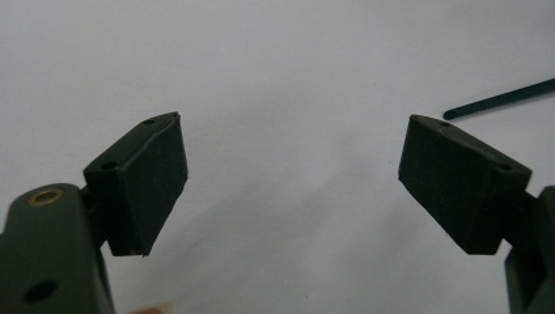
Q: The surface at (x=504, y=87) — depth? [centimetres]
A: 16.7 cm
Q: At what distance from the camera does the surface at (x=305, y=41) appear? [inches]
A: 7.2 in
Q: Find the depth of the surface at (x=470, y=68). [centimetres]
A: 17.4 cm
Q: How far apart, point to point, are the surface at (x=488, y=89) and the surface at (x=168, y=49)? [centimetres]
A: 19.5 cm
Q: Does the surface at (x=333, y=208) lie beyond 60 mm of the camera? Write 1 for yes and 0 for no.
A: 1
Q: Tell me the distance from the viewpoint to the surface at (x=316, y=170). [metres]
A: 0.135 m
